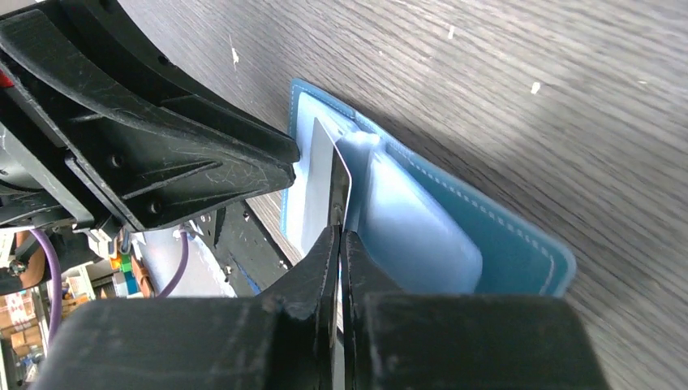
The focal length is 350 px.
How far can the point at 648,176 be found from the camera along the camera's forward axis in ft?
0.290

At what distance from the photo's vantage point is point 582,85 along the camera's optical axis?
9.4cm

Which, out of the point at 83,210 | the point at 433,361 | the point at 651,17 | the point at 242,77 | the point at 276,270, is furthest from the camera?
the point at 276,270

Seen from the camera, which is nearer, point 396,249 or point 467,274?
point 467,274

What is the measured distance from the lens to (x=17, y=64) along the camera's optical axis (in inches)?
4.98

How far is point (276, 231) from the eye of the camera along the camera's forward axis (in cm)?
25.0

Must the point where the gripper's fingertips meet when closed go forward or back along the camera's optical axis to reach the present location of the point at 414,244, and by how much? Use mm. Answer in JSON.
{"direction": "back", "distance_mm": 20}

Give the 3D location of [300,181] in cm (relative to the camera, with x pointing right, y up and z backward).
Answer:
(-2.6, 0.8, -19.9)

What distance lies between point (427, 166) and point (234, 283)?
25.3cm

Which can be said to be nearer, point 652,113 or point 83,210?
point 652,113

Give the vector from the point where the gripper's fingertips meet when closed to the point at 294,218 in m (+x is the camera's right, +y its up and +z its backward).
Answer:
(-0.028, 0.003, -0.064)

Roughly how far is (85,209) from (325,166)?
11.5cm

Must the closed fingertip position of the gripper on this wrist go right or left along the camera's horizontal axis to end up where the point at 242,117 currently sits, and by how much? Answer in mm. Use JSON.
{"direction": "left", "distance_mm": 50}

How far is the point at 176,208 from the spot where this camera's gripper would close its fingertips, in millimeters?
92

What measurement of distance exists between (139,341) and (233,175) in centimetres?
14.9

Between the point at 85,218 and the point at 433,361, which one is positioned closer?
the point at 433,361

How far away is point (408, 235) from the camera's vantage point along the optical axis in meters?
0.131

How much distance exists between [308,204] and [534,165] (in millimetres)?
118

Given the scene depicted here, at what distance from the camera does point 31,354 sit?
302.8 cm

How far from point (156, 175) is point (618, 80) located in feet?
0.591

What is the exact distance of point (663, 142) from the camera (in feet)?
0.278

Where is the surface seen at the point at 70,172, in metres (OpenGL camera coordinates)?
(-0.126, 0.011, -0.158)

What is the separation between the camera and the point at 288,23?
18.4 centimetres

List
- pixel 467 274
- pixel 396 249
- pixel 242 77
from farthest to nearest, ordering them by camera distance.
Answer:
pixel 242 77
pixel 396 249
pixel 467 274

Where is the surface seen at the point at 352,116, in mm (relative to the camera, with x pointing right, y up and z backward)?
(3, 37, -161)

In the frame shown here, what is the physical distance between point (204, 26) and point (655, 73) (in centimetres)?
27.2

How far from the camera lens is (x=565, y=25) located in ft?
0.308
